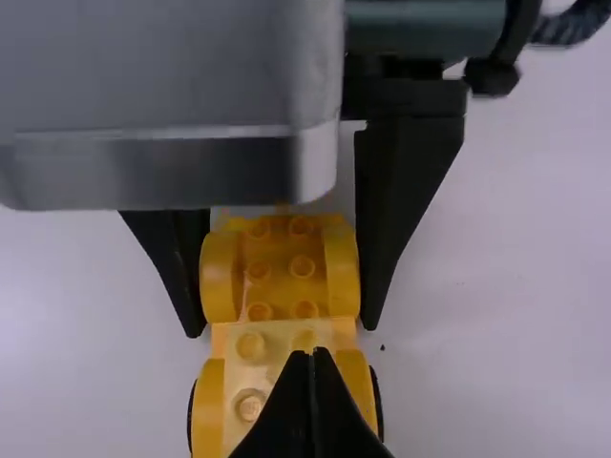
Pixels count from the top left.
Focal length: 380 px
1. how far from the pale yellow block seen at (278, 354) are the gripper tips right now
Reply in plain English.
Measured at the fingertips, my distance to the pale yellow block seen at (278, 354) is 0.031 meters.
